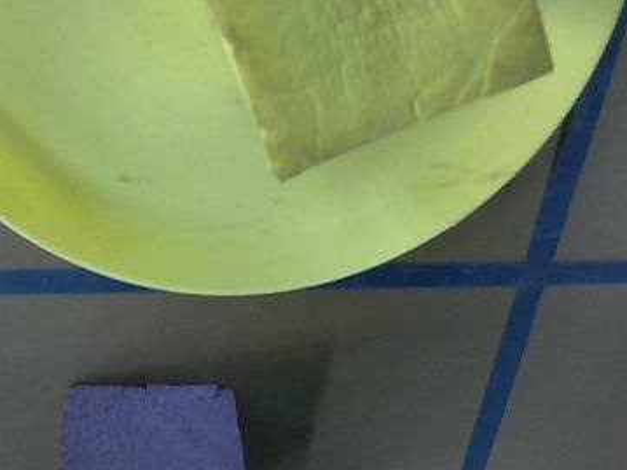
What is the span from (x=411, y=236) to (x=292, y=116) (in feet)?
0.271

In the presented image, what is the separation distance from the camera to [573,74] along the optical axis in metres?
0.220

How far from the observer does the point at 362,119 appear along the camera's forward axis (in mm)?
168

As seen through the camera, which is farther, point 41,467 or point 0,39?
point 41,467

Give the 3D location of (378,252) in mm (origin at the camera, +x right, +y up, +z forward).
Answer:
(19, -5, 239)

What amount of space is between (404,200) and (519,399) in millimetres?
115

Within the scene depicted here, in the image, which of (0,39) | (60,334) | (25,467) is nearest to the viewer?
(0,39)

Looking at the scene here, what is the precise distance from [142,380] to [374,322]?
83mm

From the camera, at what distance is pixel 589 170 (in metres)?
0.261

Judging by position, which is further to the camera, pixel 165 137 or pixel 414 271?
pixel 414 271

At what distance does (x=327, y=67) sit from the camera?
0.163 metres

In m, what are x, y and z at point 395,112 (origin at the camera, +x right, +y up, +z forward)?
(0.017, 0.025, 0.169)

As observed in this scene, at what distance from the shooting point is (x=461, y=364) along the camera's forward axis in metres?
0.297

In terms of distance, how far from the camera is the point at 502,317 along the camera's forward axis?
11.35 inches

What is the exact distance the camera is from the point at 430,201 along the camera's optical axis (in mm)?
238

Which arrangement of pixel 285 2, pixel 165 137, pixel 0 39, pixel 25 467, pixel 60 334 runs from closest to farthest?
pixel 285 2
pixel 0 39
pixel 165 137
pixel 60 334
pixel 25 467

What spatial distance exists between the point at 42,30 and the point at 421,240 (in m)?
0.119

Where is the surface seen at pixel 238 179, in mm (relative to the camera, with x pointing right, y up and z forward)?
(-22, 16, 236)

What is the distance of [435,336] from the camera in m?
0.288

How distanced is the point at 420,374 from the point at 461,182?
9.0 cm

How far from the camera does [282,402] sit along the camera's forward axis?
29.3cm

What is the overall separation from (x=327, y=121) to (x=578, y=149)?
0.117 metres

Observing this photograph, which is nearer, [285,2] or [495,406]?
[285,2]
